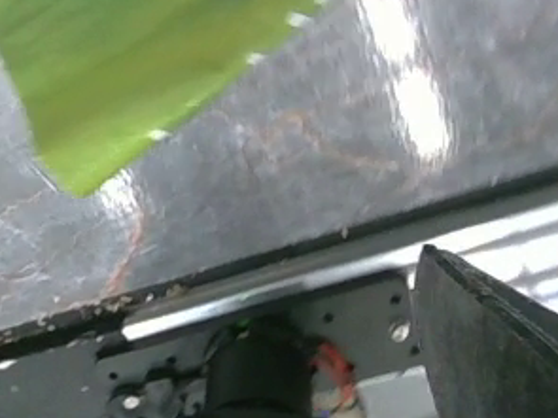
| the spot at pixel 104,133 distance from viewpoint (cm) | 19.0 |
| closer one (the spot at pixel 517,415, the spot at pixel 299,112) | spot at pixel 517,415 |
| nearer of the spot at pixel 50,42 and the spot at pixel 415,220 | spot at pixel 50,42 |
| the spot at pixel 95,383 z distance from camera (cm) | 52.3 |
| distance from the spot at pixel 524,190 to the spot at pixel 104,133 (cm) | 31.6 |
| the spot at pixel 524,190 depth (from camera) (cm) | 45.5 |
